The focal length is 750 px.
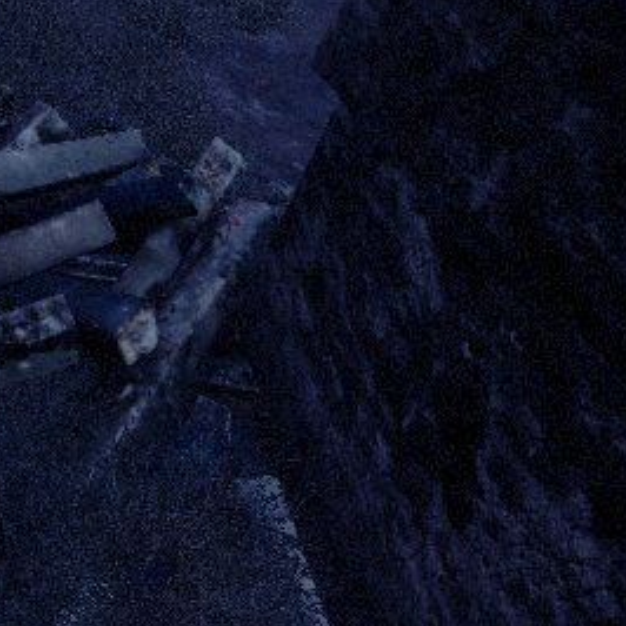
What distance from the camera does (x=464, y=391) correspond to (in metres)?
2.24

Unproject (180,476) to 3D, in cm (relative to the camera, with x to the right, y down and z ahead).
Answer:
(-53, 65, 303)

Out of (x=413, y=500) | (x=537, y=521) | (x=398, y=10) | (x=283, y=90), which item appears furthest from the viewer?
(x=283, y=90)

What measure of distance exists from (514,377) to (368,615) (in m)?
1.11

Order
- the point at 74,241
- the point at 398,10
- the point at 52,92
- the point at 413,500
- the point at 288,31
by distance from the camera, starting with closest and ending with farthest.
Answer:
the point at 413,500 → the point at 398,10 → the point at 74,241 → the point at 52,92 → the point at 288,31

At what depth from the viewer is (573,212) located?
75.2 inches

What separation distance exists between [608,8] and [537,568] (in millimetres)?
1428

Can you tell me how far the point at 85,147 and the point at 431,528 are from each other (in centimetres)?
264

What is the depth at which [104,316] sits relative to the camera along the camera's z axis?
291 cm

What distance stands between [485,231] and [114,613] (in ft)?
5.32

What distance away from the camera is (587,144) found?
189 cm

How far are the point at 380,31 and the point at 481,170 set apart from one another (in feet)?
2.91

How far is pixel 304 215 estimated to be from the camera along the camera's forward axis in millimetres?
3229

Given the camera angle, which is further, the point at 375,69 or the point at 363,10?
the point at 363,10

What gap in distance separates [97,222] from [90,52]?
2.18 metres

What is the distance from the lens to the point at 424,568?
2376mm

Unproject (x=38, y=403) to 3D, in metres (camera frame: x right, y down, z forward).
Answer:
(-1.02, 0.33, 2.81)

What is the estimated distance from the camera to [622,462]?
1746mm

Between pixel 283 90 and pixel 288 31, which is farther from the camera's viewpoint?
pixel 288 31

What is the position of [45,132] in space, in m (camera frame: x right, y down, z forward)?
(-1.39, -0.94, 3.88)

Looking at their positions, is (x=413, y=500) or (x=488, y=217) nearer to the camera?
(x=488, y=217)

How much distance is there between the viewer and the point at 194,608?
8.32 feet

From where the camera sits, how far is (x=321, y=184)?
3119mm
